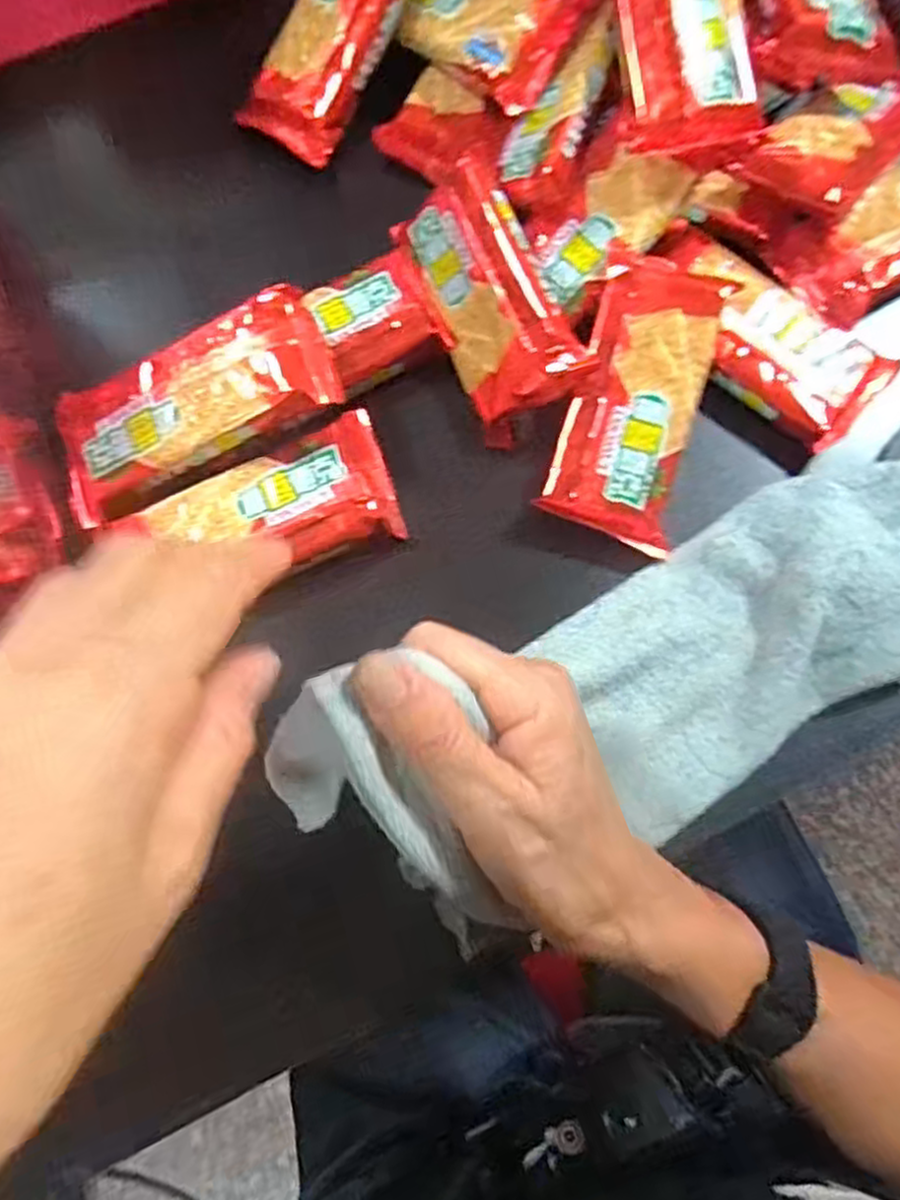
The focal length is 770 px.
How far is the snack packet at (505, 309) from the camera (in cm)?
33.7
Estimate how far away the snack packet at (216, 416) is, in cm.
32.2
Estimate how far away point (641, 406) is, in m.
0.313
